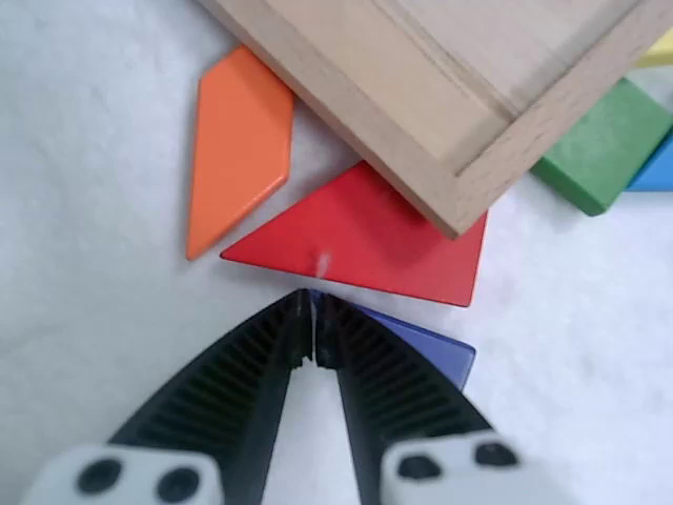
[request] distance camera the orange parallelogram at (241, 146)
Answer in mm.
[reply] around 137 millimeters
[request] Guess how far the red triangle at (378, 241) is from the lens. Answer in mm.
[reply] around 137 millimeters
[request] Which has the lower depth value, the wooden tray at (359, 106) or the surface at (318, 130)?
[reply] the wooden tray at (359, 106)
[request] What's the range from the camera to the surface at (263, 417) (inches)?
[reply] around 3.6 inches
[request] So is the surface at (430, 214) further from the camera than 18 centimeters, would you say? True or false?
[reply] false
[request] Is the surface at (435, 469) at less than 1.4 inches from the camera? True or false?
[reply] false
